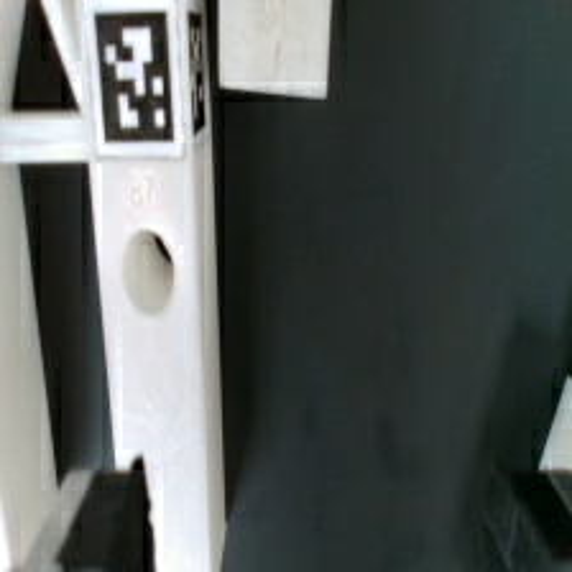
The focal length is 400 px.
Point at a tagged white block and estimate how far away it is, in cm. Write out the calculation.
Position in the image: (266, 47)
Opposite edges: (220, 49), (328, 49)
Apparent span = 328 - 220 = 108 px
Real span ~ 3.0 cm
Depth = focal length * real span / apparent span = 400 * 3.0 / 108 = 11.1 cm
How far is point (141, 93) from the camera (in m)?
0.12
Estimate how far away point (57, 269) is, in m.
0.15
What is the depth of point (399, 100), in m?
0.14
